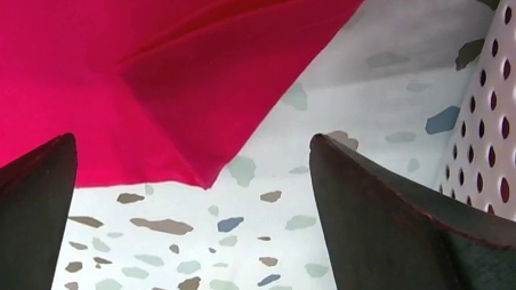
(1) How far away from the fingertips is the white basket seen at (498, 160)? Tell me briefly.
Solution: About 8.9 cm from the white basket.
